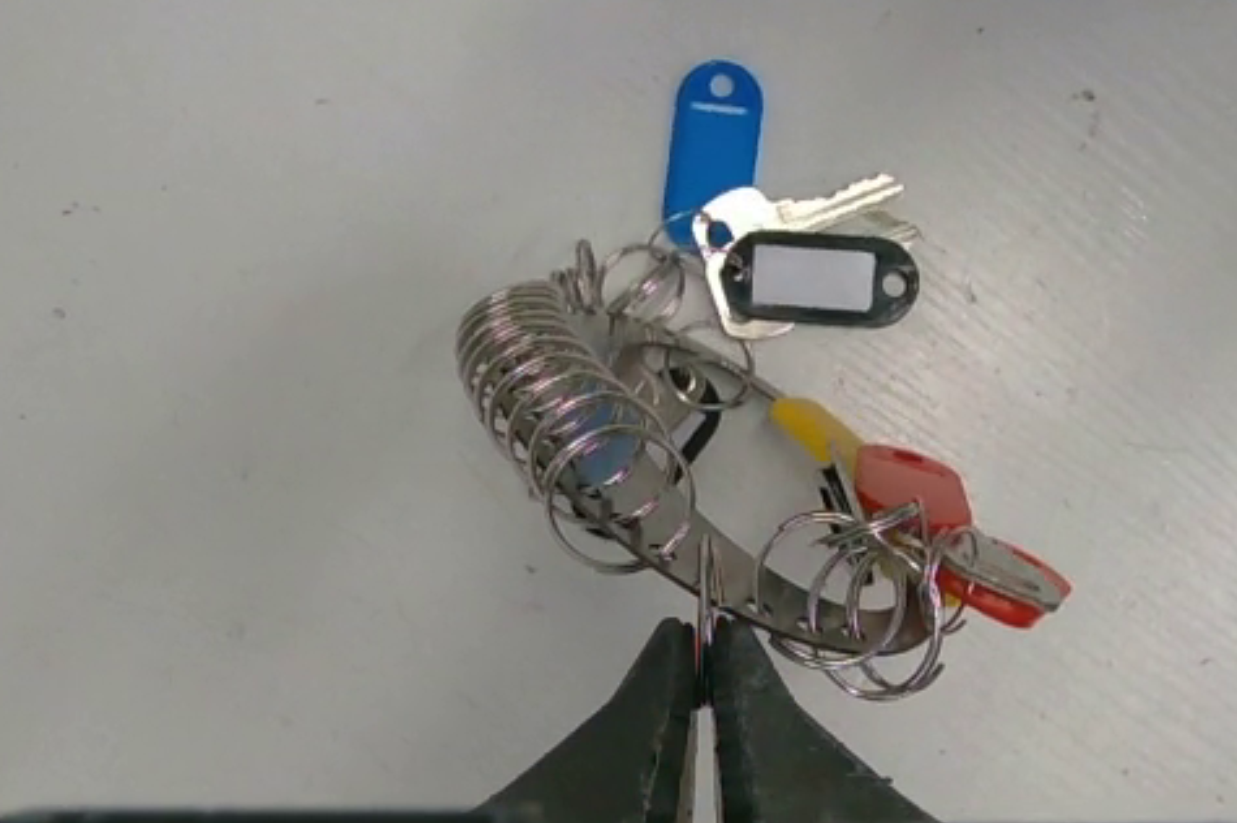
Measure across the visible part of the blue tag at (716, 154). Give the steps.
Physical span ≈ 2.2 cm
Endpoints: (669, 149), (757, 160)
Apparent span = √((757 − 669)² + (160 − 149)²) = 89 px
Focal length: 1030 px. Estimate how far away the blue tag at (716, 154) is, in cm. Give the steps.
Depth = focal length × physical span / apparent span = 1030 × 2.2 / 89 = 25.5 cm
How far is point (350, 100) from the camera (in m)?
0.263
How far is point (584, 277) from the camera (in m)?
0.254
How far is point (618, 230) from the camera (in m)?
0.259
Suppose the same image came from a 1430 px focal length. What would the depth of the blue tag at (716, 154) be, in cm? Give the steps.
Depth = focal length × physical span / apparent span = 1430 × 2.2 / 89 = 35.3 cm
